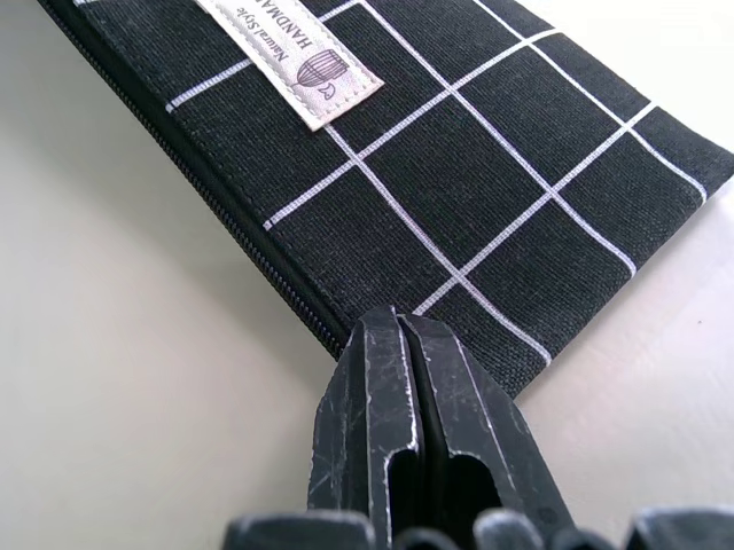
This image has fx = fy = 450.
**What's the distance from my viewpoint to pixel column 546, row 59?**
It's roughly 13.2 cm from the lens.

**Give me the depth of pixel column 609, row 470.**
That's 10.5 cm.

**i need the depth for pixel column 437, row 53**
Estimated at 12.6 cm.

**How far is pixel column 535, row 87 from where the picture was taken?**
Looks like 12.8 cm.

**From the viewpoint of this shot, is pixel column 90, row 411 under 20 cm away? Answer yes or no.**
Yes

